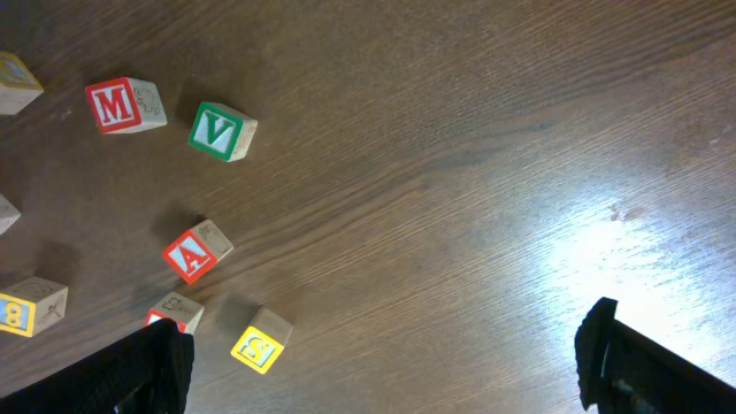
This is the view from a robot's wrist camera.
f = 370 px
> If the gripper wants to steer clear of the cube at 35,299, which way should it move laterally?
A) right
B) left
A)
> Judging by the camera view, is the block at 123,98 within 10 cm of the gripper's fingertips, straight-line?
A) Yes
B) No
B)
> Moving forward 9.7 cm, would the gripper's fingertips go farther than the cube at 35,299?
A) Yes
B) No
B)
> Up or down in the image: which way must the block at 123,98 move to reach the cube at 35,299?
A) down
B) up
A)
